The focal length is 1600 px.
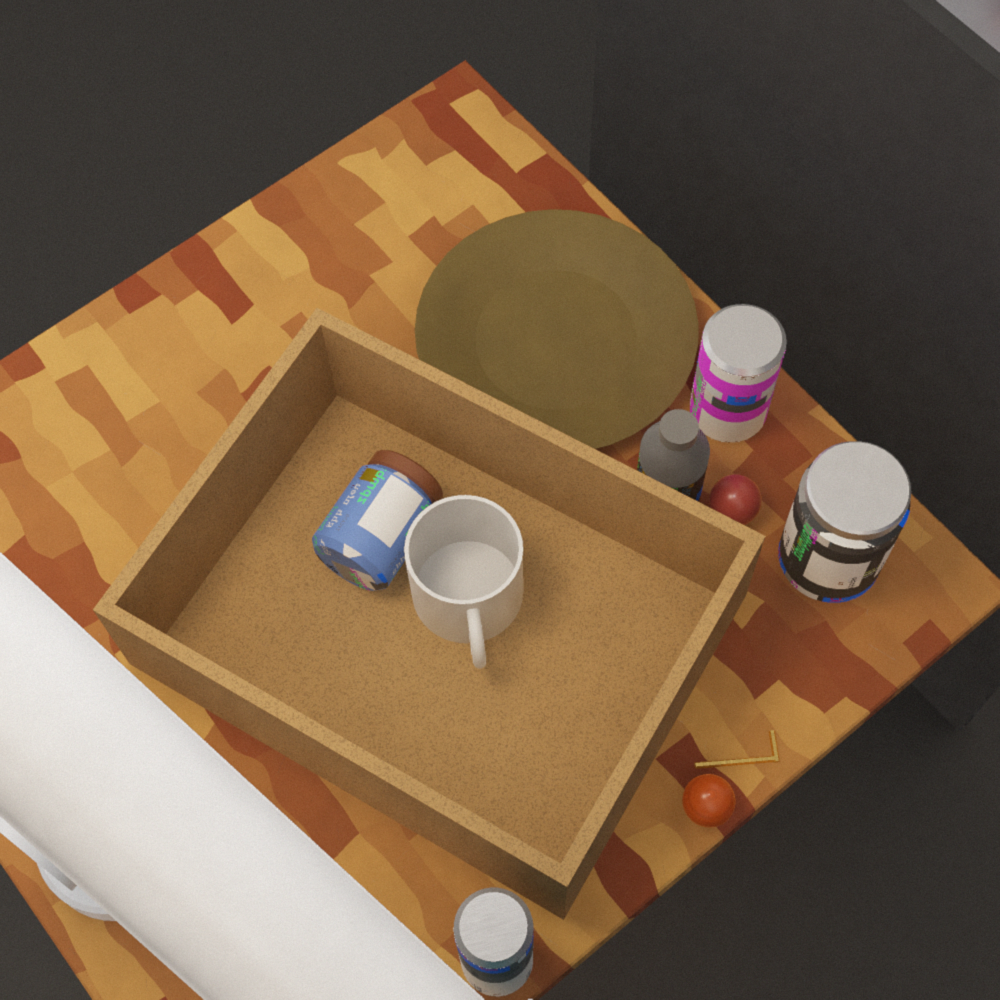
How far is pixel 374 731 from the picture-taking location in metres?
1.253

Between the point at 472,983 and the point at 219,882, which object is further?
the point at 472,983

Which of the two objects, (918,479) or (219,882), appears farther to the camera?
(918,479)

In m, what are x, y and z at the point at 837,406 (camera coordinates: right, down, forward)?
(0.369, -0.102, 1.748)

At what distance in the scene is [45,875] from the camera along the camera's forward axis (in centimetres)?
117.9

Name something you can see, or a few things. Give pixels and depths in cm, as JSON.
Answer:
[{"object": "can", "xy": [494, 941], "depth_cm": 105.5}]

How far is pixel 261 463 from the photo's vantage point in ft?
4.271

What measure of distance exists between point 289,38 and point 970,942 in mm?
1643

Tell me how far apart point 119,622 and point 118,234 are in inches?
51.22

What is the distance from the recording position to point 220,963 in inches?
22.56

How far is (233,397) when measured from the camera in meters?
1.386

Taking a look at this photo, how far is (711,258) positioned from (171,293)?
2.094ft

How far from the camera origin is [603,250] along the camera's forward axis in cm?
142.9

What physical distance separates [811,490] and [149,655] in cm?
51.1

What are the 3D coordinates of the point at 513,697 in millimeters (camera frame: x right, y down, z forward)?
(11, 156, 1263)

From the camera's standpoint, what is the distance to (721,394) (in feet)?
4.223

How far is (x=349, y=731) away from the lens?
4.113 ft

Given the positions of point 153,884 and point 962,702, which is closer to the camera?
point 153,884
